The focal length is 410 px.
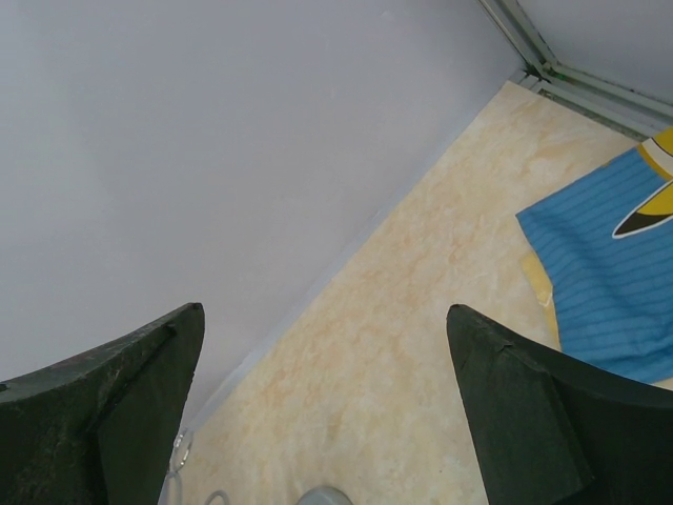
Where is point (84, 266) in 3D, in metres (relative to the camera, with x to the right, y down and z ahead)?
(-0.412, 0.018, 0.667)

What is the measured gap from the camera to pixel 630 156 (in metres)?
0.415

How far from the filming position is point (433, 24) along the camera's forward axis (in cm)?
57.6

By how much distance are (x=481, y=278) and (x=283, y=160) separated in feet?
1.124

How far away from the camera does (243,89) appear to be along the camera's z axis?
56.6 centimetres

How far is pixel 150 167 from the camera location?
598 mm

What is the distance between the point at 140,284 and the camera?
28.20 inches

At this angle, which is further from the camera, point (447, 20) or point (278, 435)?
point (278, 435)

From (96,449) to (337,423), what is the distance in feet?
1.925

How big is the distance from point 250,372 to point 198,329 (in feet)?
2.546

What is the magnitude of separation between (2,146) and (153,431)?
0.605 metres

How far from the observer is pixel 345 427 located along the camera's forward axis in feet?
1.995

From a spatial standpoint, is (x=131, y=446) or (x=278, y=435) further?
(x=278, y=435)

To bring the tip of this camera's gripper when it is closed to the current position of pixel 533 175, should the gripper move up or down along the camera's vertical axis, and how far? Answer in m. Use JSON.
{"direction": "up", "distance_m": 0.125}

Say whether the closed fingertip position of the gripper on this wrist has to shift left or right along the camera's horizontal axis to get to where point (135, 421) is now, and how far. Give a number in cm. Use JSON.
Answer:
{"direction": "left", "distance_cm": 4.4}

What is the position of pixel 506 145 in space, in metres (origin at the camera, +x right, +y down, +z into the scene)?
(0.243, -0.157, 0.585)

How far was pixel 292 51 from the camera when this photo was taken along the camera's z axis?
55.2 cm

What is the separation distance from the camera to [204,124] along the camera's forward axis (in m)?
0.580

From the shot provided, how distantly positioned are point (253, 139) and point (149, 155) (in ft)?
0.491

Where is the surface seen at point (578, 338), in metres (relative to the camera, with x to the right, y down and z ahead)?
(0.225, 0.076, 0.379)

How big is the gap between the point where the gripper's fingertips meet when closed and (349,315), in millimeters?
561

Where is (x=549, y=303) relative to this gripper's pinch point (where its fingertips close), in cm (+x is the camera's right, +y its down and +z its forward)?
(22.8, 3.0, 28.2)

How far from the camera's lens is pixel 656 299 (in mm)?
360

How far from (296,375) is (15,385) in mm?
698

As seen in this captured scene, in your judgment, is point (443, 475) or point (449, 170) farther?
point (449, 170)

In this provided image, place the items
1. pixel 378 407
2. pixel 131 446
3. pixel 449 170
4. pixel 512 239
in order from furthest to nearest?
pixel 449 170, pixel 378 407, pixel 512 239, pixel 131 446

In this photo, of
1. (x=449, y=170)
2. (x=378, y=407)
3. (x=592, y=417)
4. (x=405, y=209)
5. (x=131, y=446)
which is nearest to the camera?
(x=592, y=417)
